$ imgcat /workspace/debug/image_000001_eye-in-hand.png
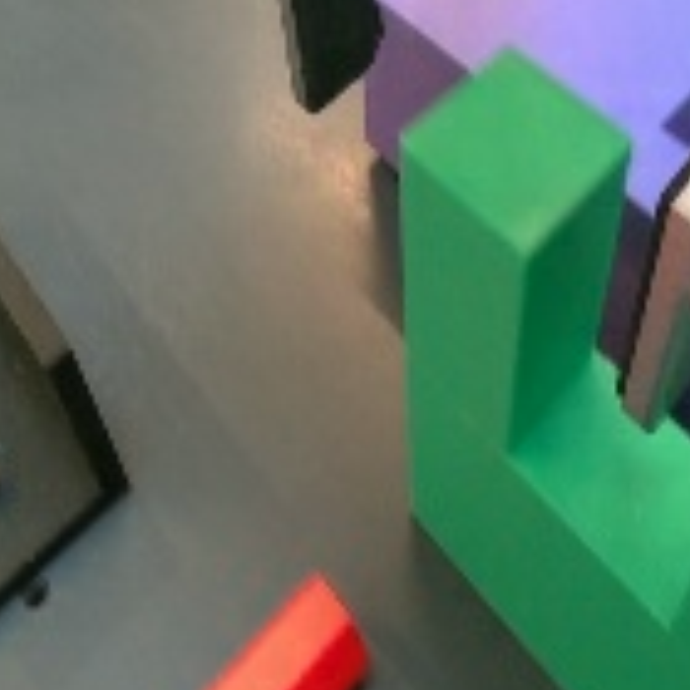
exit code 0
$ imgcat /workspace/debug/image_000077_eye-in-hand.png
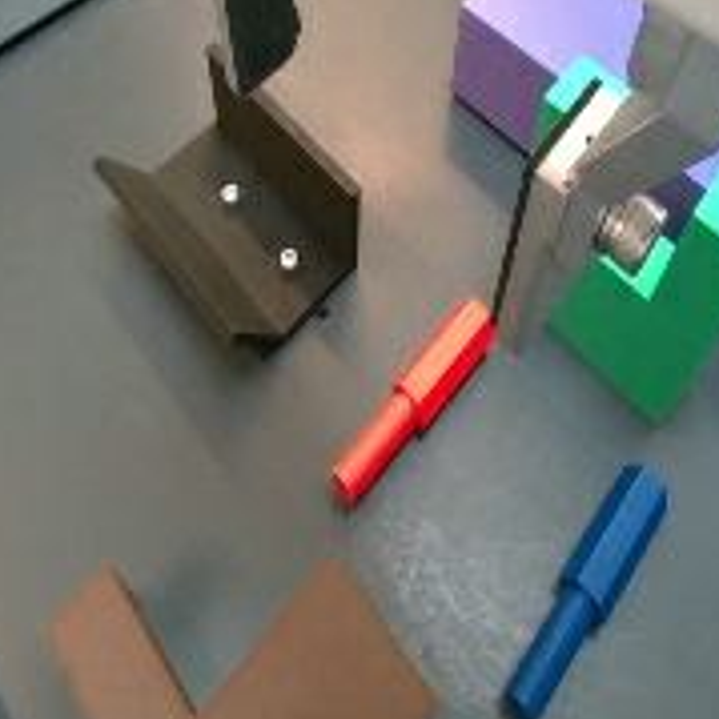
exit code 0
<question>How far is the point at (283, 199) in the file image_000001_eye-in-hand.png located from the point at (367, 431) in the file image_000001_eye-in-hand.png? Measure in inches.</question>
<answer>distance from the point at (283, 199) in the file image_000001_eye-in-hand.png to the point at (367, 431) in the file image_000001_eye-in-hand.png is roughly 3.2 inches</answer>
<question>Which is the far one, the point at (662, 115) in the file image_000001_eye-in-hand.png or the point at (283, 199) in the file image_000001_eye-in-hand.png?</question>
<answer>Between the point at (662, 115) in the file image_000001_eye-in-hand.png and the point at (283, 199) in the file image_000001_eye-in-hand.png, the more distant from the lens is the point at (283, 199) in the file image_000001_eye-in-hand.png.</answer>
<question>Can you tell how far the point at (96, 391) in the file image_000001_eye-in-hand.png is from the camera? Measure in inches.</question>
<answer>Seen from the camera, the point at (96, 391) in the file image_000001_eye-in-hand.png lies at a depth of 9.5 inches.</answer>
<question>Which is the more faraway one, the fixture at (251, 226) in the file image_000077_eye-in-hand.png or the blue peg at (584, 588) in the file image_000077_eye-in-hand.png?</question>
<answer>Of the fixture at (251, 226) in the file image_000077_eye-in-hand.png and the blue peg at (584, 588) in the file image_000077_eye-in-hand.png, the more distant from the viewpoint is the fixture.</answer>
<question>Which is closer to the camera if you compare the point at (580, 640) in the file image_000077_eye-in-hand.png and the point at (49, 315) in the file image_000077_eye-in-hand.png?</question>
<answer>Measured from the camera, the closer of the point at (580, 640) in the file image_000077_eye-in-hand.png and the point at (49, 315) in the file image_000077_eye-in-hand.png is the point at (580, 640) in the file image_000077_eye-in-hand.png.</answer>
